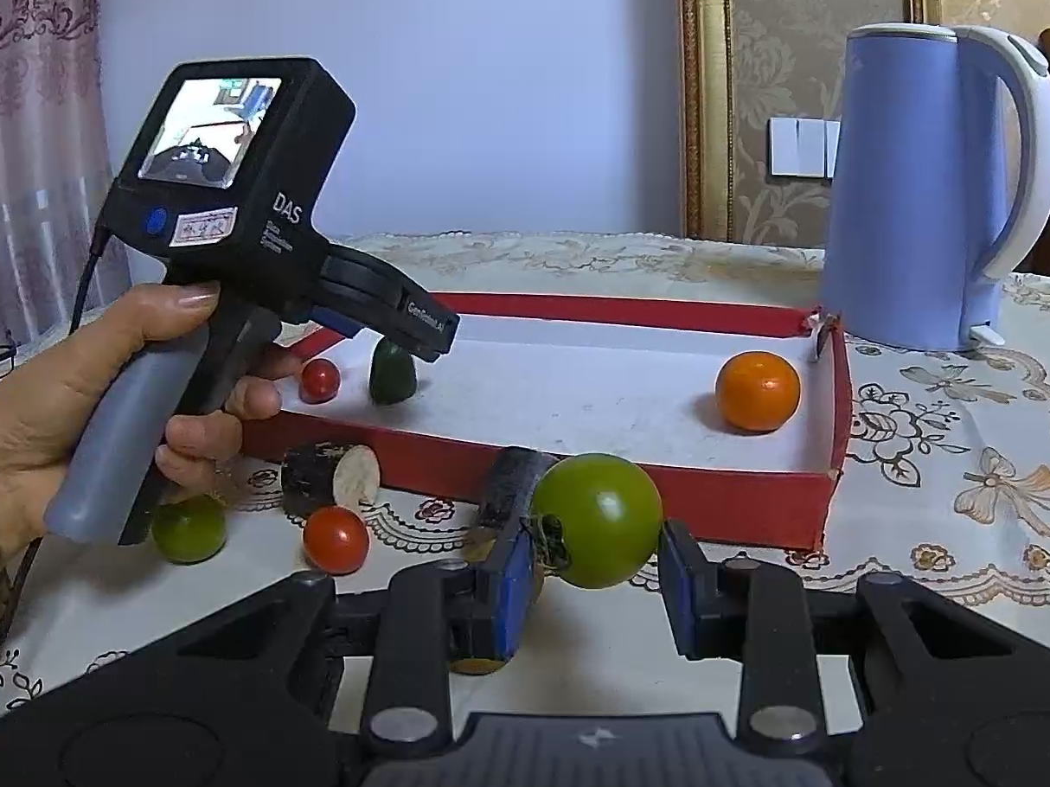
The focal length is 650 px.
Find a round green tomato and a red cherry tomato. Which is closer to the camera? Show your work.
Round green tomato: pixel (598, 519), depth: about 13.2 cm
Red cherry tomato: pixel (336, 540), depth: about 23.1 cm
Comparison: 13.2 < 23.1
Closer: round green tomato
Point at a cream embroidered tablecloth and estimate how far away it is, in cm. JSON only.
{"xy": [931, 487], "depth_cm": 26.9}
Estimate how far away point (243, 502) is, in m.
0.283
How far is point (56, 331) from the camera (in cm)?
57.8
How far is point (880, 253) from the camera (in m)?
0.419
